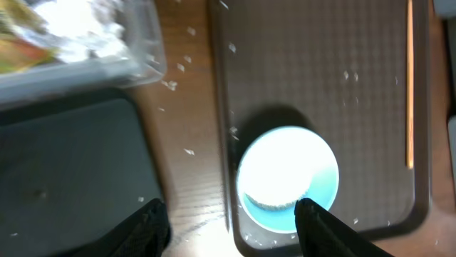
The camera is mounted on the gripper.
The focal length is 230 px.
Measured from the fingertips, the chopstick is 36cm away.
Moving straight along its axis, the tool tip reaches the level of the brown serving tray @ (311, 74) after 24cm.
Lining the jaws up with the brown serving tray requires a translation of 11cm right and 0cm up.
